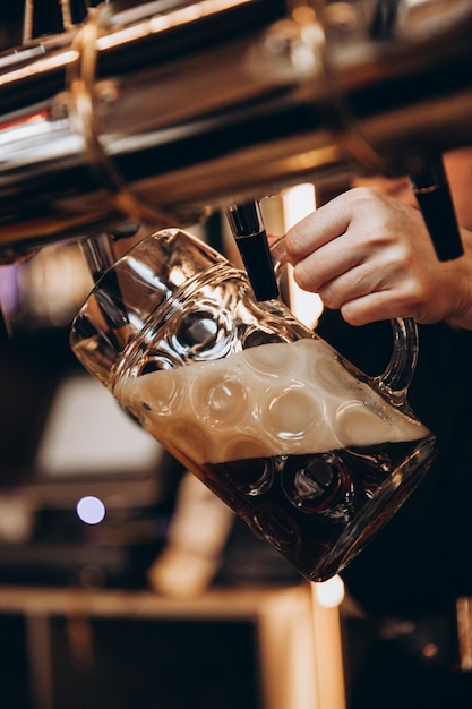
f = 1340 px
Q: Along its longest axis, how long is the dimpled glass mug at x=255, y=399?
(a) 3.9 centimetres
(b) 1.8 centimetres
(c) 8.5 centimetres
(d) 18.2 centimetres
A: (d) 18.2 centimetres
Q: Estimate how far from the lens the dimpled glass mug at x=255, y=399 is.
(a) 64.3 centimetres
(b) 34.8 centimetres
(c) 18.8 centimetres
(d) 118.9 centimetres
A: (a) 64.3 centimetres
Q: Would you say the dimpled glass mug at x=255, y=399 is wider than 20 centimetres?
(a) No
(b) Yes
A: (a) No
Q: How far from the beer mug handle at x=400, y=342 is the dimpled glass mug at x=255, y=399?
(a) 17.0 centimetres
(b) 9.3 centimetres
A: (b) 9.3 centimetres
